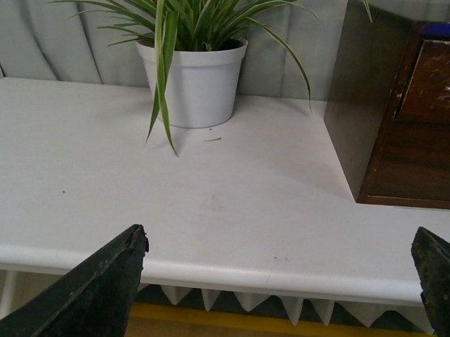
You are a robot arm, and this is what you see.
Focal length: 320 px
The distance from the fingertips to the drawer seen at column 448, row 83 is 12.0 in.
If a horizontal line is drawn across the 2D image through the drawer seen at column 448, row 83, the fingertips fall below it.
